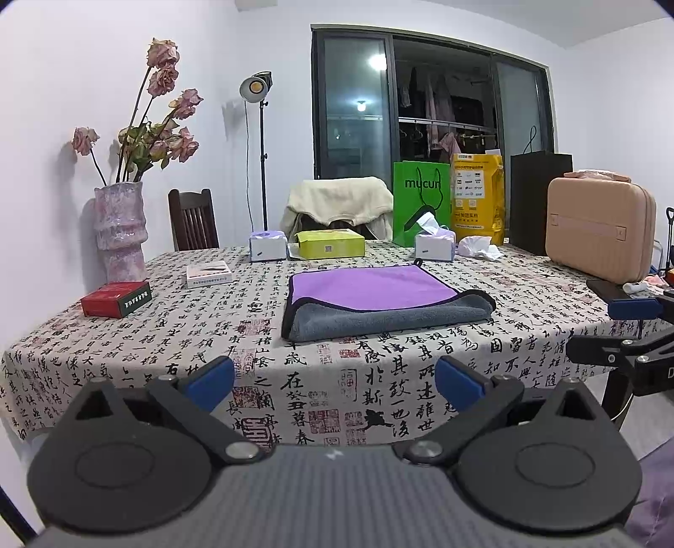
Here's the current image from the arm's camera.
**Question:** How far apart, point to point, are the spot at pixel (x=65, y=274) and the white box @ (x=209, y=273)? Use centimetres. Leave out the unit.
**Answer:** 35

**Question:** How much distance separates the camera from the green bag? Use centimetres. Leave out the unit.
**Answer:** 93

